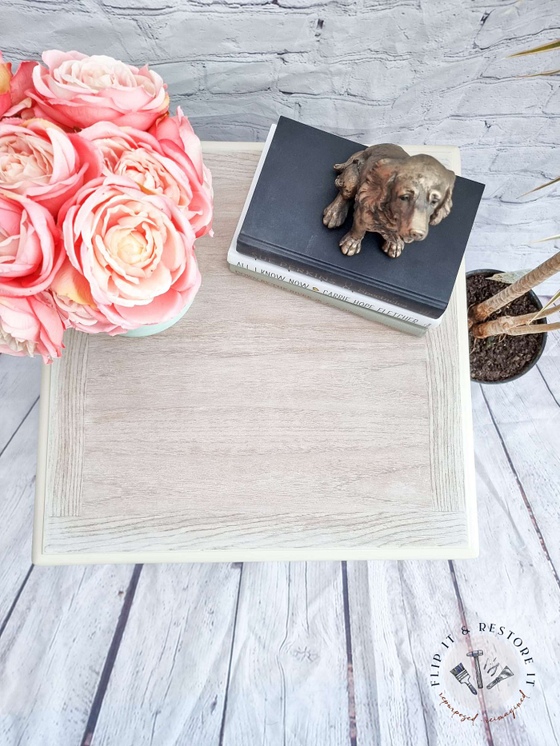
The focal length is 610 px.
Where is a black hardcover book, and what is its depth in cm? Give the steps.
Position in the image: (318, 246)
Endpoints: (258, 184), (455, 277)
Apparent span = √((455 − 258)² + (277 − 184)²) = 218 px
True span ≈ 22.5 cm
Depth = focal length × true span / apparent span = 610 × 22.5 / 218 = 63.0 cm
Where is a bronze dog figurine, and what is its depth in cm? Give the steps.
Position in the image: (390, 197)
Endpoints: (324, 213), (454, 180)
Apparent span = √((454 − 324)² + (213 − 180)²) = 134 px
True span ≈ 12.2 cm
Depth = focal length × true span / apparent span = 610 × 12.2 / 134 = 55.5 cm
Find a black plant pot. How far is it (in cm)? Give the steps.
Position in the image: (542, 337)
Endpoints: (502, 269), (522, 375)
Apparent span = √((522 − 502)² + (375 − 269)²) = 108 px
True span ≈ 16.8 cm
Depth = focal length × true span / apparent span = 610 × 16.8 / 108 = 94.9 cm
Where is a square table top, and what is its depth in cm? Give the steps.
Position in the image: (257, 428)
Endpoints: (39, 434), (468, 418)
Apparent span = √((468 − 39)² + (434 − 418)²) = 429 px
True span ≈ 46.9 cm
Depth = focal length × true span / apparent span = 610 × 46.9 / 429 = 66.7 cm
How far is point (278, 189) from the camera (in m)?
0.642
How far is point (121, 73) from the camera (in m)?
0.524
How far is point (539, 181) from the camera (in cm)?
88.4
